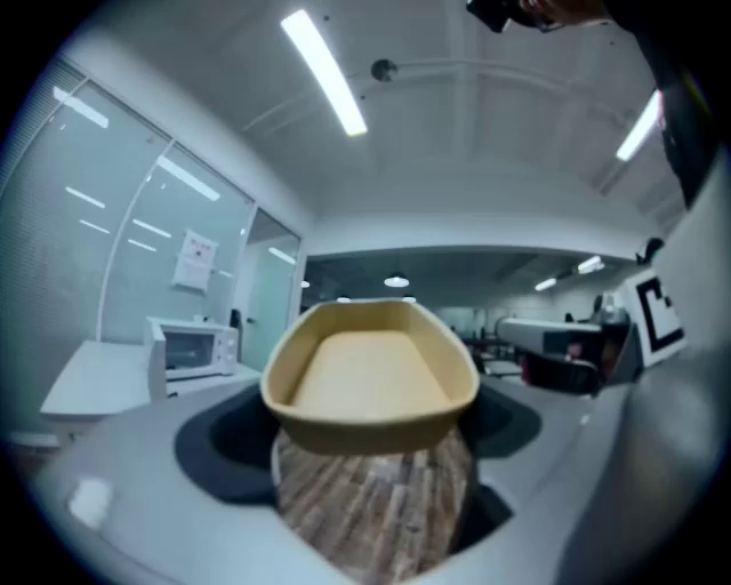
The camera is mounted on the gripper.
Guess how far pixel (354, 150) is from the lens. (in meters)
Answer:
2.126 m
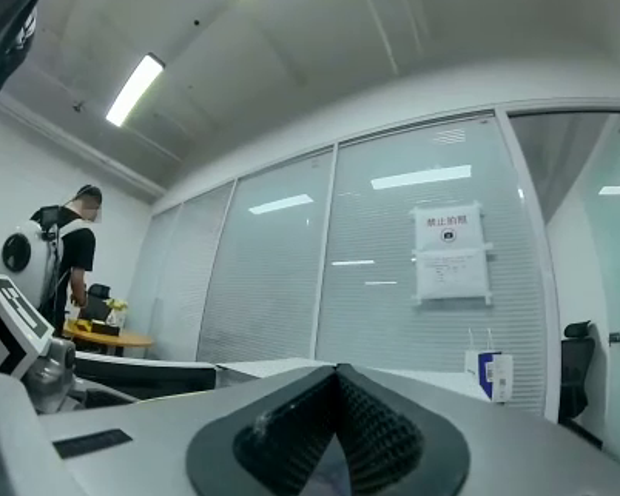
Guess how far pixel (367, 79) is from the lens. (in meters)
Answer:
1.720 m
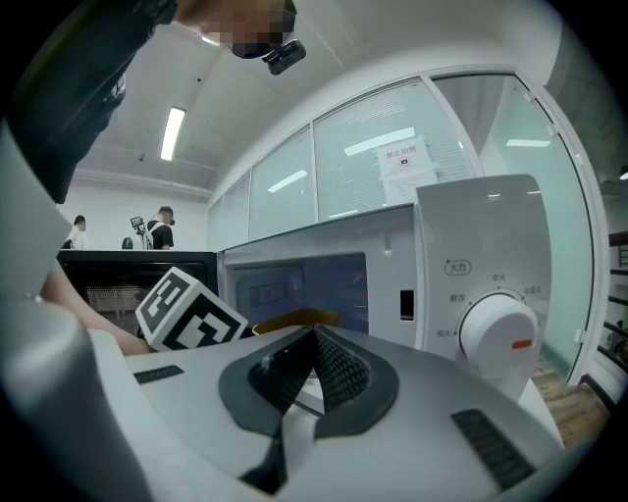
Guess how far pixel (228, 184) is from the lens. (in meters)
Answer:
2.407 m
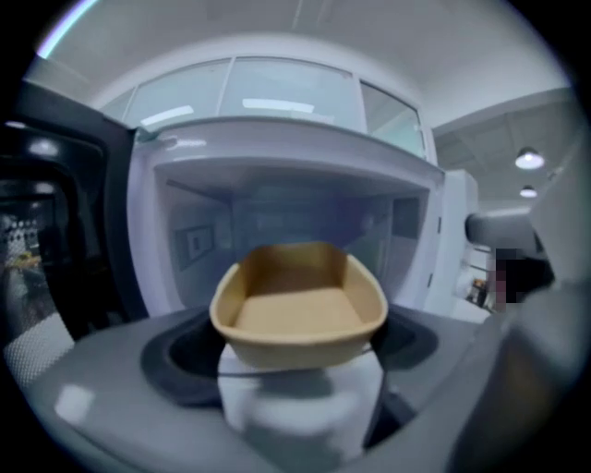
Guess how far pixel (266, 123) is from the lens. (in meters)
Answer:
0.085 m
